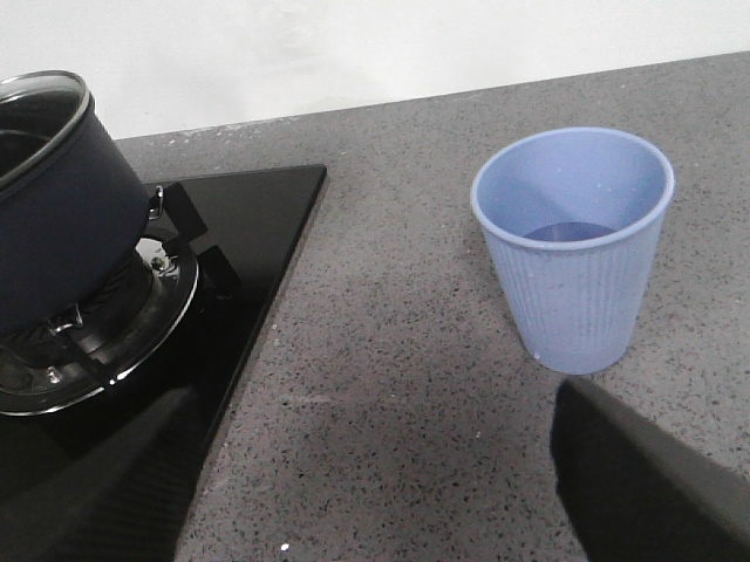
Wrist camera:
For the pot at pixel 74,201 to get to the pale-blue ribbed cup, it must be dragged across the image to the right.
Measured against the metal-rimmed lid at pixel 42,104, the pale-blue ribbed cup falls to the right in the image.
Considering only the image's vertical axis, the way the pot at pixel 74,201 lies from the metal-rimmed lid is down.
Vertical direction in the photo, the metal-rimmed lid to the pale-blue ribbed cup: down.
